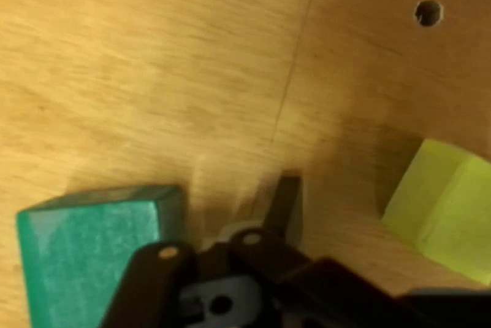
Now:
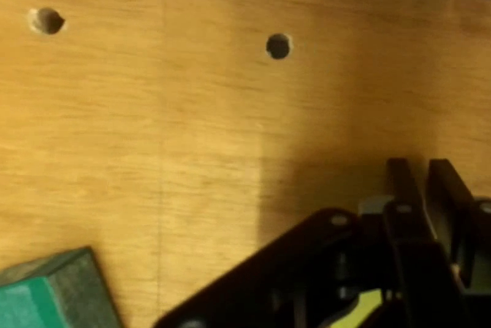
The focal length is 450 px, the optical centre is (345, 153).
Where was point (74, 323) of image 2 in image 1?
hidden
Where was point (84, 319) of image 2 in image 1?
hidden
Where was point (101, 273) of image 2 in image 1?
[184, 217]
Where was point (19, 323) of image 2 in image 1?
[110, 249]
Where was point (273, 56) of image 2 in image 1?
[421, 21]
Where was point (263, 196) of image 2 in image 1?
[377, 166]
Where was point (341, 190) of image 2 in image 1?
hidden
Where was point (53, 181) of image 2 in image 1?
[157, 104]
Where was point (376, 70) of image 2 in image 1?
out of view
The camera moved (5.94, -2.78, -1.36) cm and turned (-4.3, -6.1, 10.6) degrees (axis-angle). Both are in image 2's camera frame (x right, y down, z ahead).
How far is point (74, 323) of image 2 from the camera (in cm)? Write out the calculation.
In image 1: hidden, so can't triangulate
Depth by eye ≈ 15.1 cm
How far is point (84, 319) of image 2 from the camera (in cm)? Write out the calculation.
In image 1: hidden, so can't triangulate
Depth by eye ≈ 15.6 cm
